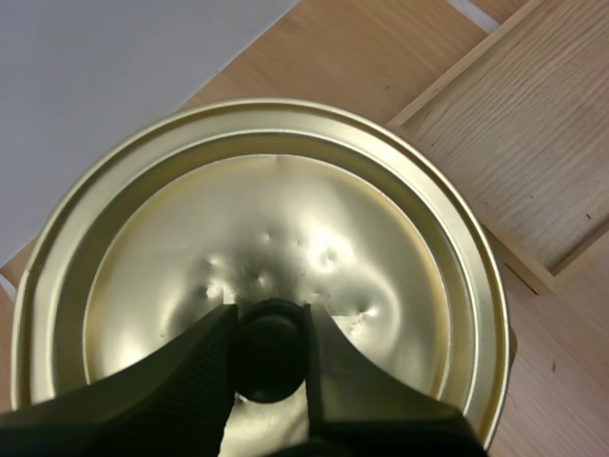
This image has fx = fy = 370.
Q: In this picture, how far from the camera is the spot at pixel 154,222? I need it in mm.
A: 143 mm, roughly.
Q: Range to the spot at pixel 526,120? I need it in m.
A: That's 0.271 m.
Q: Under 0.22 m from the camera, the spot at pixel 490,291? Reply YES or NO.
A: YES.
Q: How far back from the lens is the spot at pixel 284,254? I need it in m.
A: Close to 0.145 m.
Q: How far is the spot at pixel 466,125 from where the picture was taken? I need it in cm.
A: It's roughly 27.7 cm from the lens.
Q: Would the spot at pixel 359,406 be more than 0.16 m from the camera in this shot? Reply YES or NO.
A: NO.
